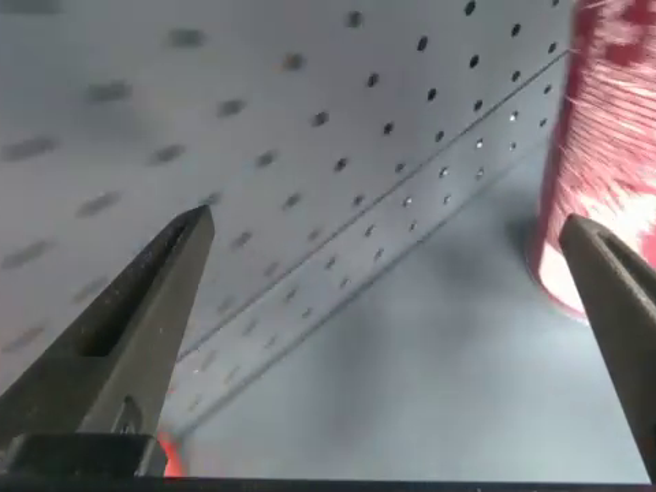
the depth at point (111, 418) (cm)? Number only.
7.6

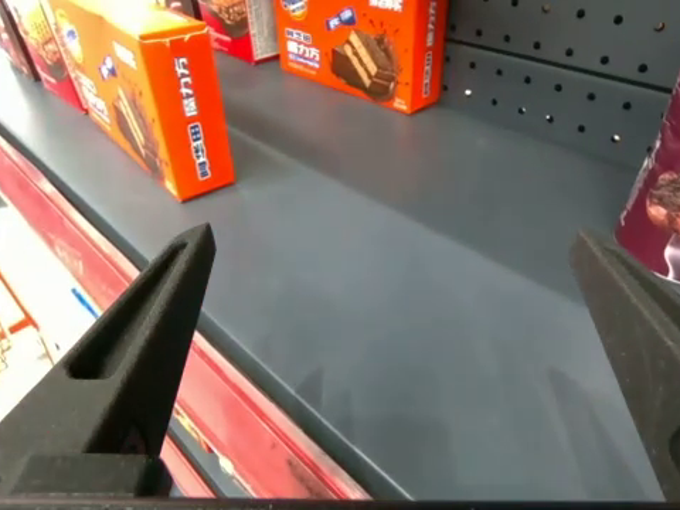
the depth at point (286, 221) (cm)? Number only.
29.2

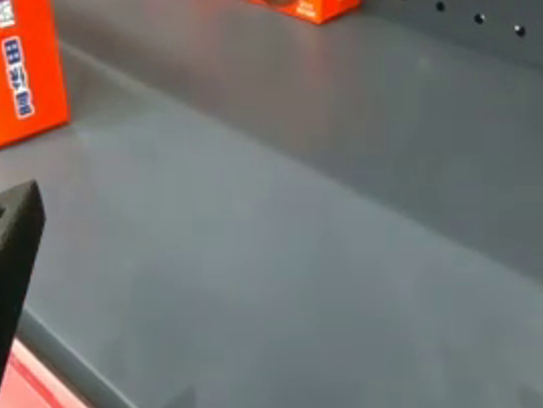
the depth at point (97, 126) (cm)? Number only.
32.1

